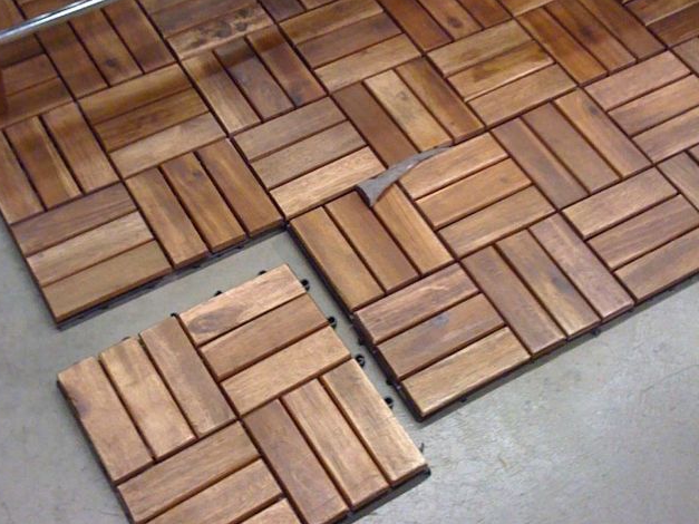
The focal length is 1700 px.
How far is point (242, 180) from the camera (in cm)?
202.2
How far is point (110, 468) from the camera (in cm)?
179.2
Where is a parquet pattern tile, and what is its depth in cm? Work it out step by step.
Location: (235, 433)
Edge pixels: (98, 453), (389, 413)
Size in pixels = √((389 - 98)² + (453 - 413)²) = 294 px
True size ≈ 31.4 cm
Depth = focal length · true size / size in pixels = 1700 · 31.4 / 294 = 181.6 cm
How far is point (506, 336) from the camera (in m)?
1.899
